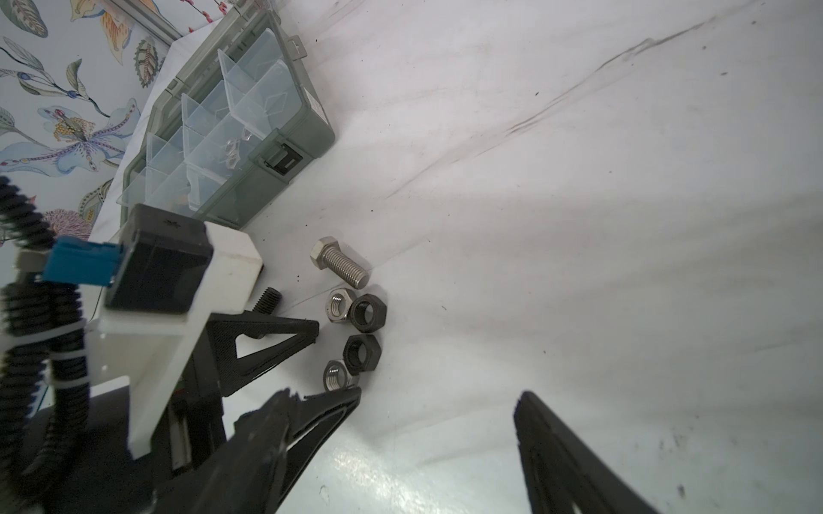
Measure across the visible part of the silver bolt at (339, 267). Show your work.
Real size: about 5.1 cm
Opposite edges: (316, 243), (360, 288)
Apparent size = sqrt((360 - 316)^2 + (288 - 243)^2) = 63 px
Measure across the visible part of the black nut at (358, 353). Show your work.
Real size: about 2.8 cm
Opposite edges: (343, 358), (380, 347)
Apparent size = sqrt((380 - 343)^2 + (358 - 347)^2) = 39 px
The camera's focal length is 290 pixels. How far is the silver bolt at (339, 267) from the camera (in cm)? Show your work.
Depth = focal length * real size / apparent size = 290 * 5.1 / 63 = 23.5 cm
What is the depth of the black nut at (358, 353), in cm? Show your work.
Depth = focal length * real size / apparent size = 290 * 2.8 / 39 = 20.8 cm
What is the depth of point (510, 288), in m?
0.180
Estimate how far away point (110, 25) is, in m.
0.584
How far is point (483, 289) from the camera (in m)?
0.187
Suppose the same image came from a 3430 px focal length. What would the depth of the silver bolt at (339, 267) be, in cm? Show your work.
Depth = focal length * real size / apparent size = 3430 * 5.1 / 63 = 277.7 cm
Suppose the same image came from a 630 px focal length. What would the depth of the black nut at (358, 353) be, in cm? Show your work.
Depth = focal length * real size / apparent size = 630 * 2.8 / 39 = 45.2 cm
